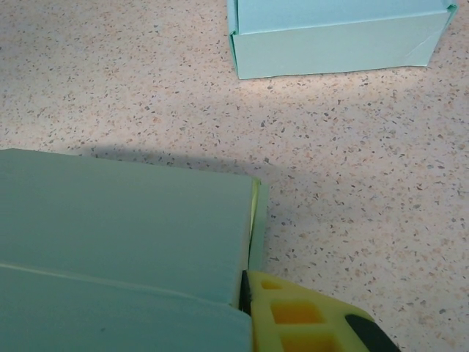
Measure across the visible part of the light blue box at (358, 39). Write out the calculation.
Physical size ≈ 15.0 cm
Opposite edges: (229, 39), (438, 39)
Size in pixels = 438 - 229 = 209 px
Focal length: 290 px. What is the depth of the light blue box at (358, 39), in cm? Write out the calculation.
Depth = focal length × physical size / size in pixels = 290 × 15.0 / 209 = 20.8 cm
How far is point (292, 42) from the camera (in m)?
0.21
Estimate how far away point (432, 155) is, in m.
0.19
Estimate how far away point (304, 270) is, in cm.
16.7
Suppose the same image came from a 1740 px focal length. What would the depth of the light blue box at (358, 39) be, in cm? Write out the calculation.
Depth = focal length × physical size / size in pixels = 1740 × 15.0 / 209 = 124.9 cm
